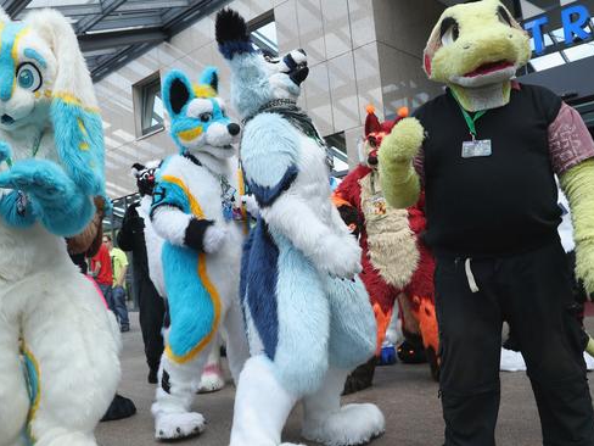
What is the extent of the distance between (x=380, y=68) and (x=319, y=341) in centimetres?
766

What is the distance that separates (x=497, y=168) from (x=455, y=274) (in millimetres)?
392

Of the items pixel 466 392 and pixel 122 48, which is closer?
pixel 466 392

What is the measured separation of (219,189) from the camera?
3338mm

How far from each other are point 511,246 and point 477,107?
506 millimetres

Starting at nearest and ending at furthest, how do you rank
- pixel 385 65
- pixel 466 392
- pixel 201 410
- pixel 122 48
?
pixel 466 392 → pixel 201 410 → pixel 385 65 → pixel 122 48

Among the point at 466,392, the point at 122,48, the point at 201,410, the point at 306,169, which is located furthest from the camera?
the point at 122,48

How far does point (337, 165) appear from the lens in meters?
10.2

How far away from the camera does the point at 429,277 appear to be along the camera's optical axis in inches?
145

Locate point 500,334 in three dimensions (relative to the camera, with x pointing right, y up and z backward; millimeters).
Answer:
(720, -394, -2151)

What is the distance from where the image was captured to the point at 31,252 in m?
2.06

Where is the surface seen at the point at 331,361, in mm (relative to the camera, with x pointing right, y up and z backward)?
(147, -587, -2562)

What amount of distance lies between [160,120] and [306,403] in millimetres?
11940

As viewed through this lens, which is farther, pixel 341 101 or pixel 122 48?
pixel 122 48

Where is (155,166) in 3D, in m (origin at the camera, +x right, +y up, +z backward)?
(-1.15, 0.46, -4.85)

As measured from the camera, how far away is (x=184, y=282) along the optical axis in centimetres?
300

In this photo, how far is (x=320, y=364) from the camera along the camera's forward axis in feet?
7.44

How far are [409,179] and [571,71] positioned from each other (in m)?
6.47

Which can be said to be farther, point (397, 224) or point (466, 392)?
point (397, 224)

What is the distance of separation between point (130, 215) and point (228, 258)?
1.70m

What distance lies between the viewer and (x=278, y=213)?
2352 millimetres

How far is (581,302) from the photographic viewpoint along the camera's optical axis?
2314 mm

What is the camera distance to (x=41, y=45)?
2.16m
